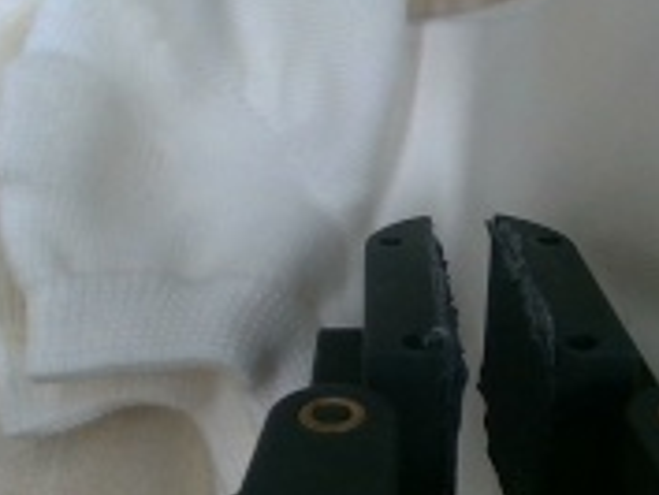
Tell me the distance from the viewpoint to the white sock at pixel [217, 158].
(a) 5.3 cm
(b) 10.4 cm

(b) 10.4 cm

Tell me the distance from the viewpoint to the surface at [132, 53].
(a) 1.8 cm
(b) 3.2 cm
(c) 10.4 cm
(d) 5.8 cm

(c) 10.4 cm

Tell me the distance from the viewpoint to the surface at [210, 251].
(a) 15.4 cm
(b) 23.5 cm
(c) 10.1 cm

(c) 10.1 cm

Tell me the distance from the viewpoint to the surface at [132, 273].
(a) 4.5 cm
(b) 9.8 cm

(b) 9.8 cm

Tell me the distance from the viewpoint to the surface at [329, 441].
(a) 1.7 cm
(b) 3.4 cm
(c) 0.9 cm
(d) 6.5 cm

(d) 6.5 cm

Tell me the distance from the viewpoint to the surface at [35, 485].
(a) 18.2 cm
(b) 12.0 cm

(b) 12.0 cm

